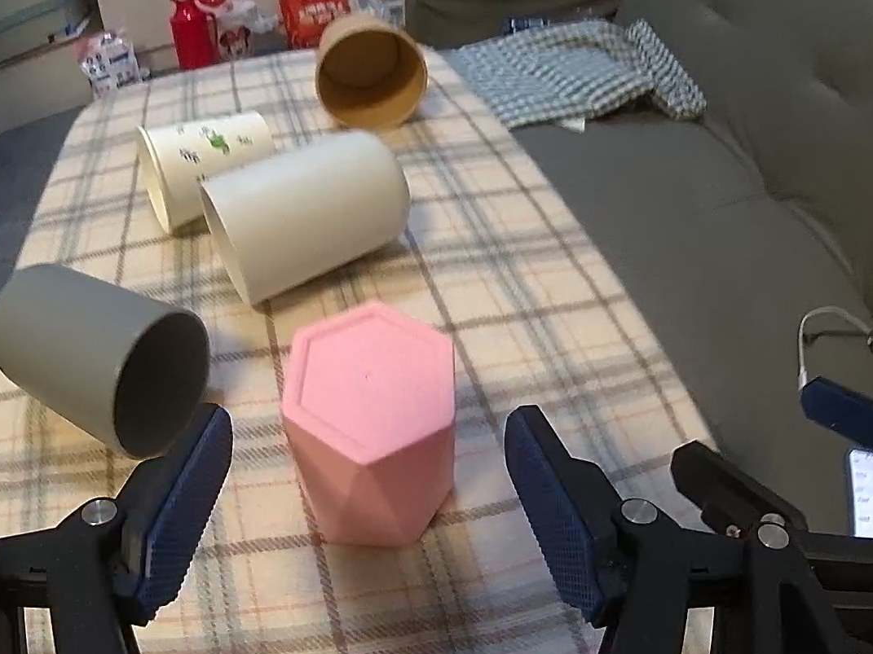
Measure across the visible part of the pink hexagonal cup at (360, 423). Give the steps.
True size ~ 4.6 cm
Opposite edges: (284, 423), (453, 423)
Size in the image = 453 - 284 = 169 px
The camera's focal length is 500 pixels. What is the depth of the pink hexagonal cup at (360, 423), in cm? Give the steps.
Distance from the camera = focal length * true size / size in the image = 500 * 4.6 / 169 = 13.6 cm
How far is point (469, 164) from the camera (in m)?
0.360
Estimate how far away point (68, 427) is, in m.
0.224
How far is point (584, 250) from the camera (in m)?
0.301
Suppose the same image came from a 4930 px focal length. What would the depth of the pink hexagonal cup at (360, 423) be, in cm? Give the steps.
Distance from the camera = focal length * true size / size in the image = 4930 * 4.6 / 169 = 134.2 cm
